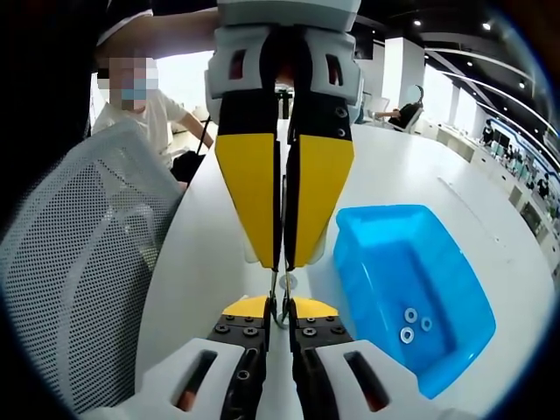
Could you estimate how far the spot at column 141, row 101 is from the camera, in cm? about 46 cm
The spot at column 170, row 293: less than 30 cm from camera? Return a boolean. true
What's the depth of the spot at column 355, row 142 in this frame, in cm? about 48 cm
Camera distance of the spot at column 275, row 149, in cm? about 6 cm
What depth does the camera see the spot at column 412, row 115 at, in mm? about 1518 mm
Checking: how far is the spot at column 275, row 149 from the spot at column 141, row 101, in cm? about 80 cm
